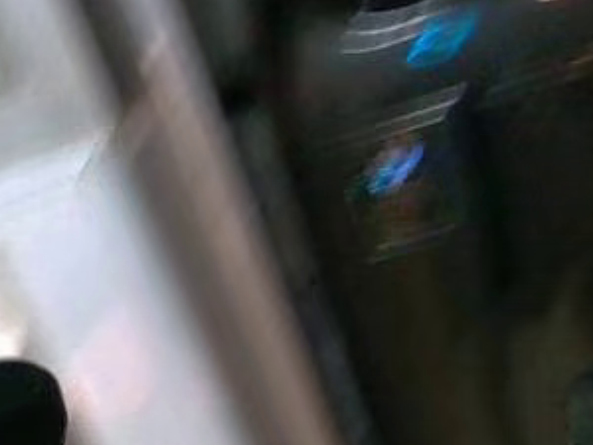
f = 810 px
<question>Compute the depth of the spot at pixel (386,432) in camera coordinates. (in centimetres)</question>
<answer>Around 50.9 centimetres</answer>
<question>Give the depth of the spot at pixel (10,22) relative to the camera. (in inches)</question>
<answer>Around 10.3 inches</answer>
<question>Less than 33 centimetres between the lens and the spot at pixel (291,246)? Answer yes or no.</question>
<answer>No</answer>
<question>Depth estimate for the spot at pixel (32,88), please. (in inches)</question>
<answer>Around 10.4 inches</answer>
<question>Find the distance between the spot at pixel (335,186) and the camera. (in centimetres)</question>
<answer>Around 45.1 centimetres</answer>
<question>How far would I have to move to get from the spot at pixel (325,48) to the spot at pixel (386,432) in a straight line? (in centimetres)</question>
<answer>Around 24.1 centimetres</answer>
